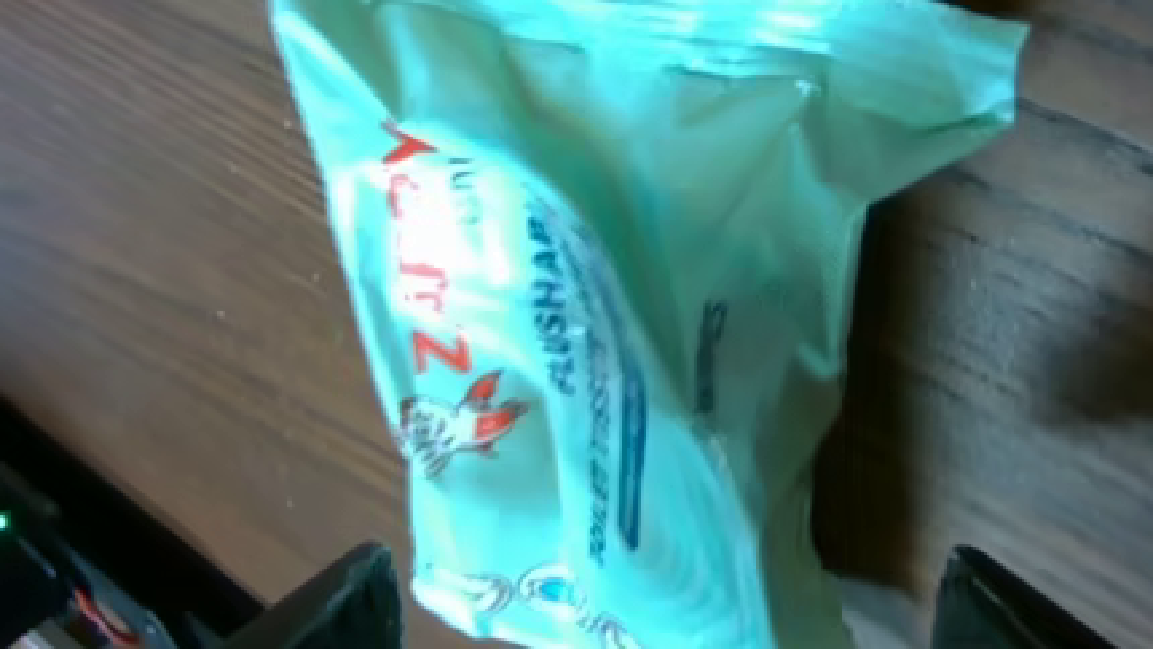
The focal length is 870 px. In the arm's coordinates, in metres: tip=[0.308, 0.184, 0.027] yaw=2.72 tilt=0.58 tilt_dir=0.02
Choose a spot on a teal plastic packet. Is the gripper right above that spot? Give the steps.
Teal plastic packet: pixel (612, 132)
Where the gripper would land: (681, 563)
Offset right in the image ≈ -0.016 m
Offset up in the image ≈ 0.043 m
Image right, in the arm's axes = (cos(yaw), sin(yaw)) = (cos(2.72), sin(2.72)) = (-0.912, 0.409)
Image up, in the arm's axes = (-sin(yaw), cos(yaw)) = (-0.409, -0.912)
Move = offset right × image right + offset up × image up = -0.016 × (-0.912, 0.409) + 0.043 × (-0.409, -0.912) = (-0.003, -0.046) m
Goal = tip + move = (0.308, 0.184) + (-0.003, -0.046) = (0.305, 0.138) m
Length of the move = √((-0.003)² + (-0.046)²) = 0.046 m
Lined up (within 0.02 m)? 0.046 ≥ 0.02, so no
